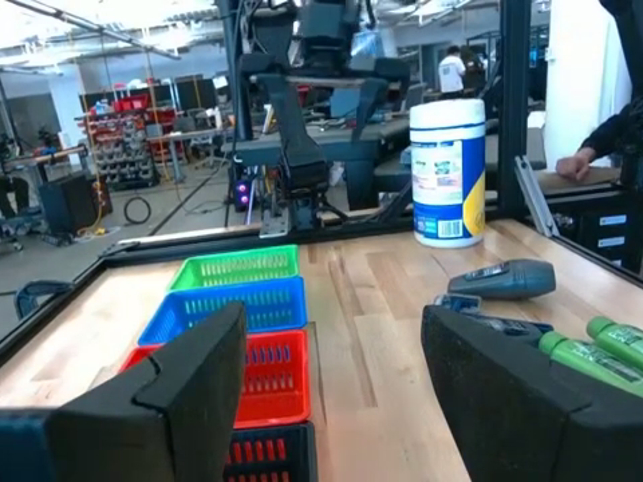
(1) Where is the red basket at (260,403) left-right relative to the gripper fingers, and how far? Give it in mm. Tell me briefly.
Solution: Looks like 37 mm to the left.
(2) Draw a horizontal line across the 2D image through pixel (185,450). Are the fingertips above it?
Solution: Yes.
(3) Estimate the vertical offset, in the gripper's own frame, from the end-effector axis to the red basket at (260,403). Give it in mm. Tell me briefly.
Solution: 168 mm down in the tool frame.
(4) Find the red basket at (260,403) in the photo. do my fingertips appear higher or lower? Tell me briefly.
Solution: The fingertips are higher in the photo.
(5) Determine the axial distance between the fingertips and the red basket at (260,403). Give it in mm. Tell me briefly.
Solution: Approximately 169 mm.
